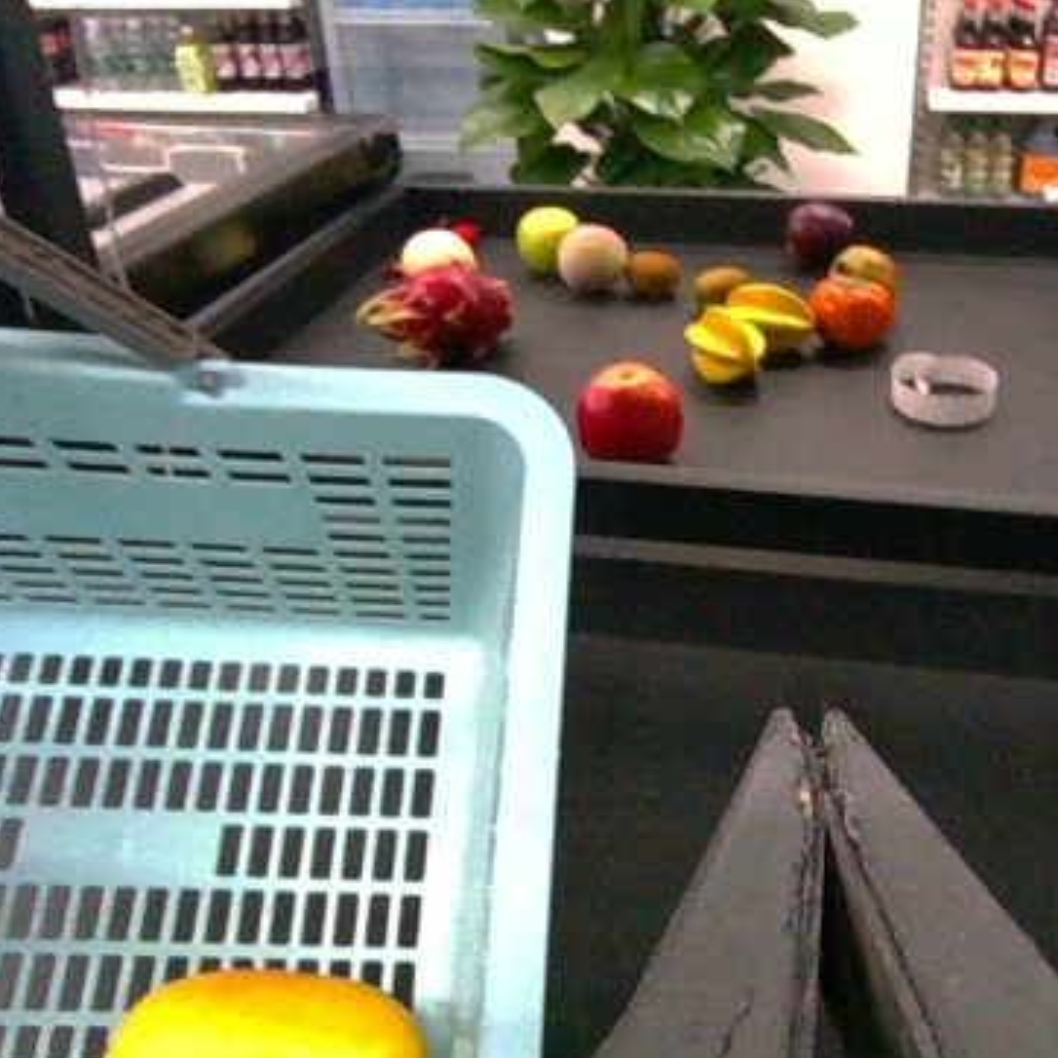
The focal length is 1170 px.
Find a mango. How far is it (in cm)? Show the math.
Pixel: (267, 1050)
Opposite edges: (106, 1050), (428, 1050)
Apparent size = 428 - 106 = 322 px
Actual size: about 12.2 cm
Distance = focal length * actual size / apparent size = 1170 * 12.2 / 322 = 44.3 cm
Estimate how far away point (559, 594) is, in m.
0.392
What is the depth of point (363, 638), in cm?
56.7
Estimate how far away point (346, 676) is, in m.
0.569
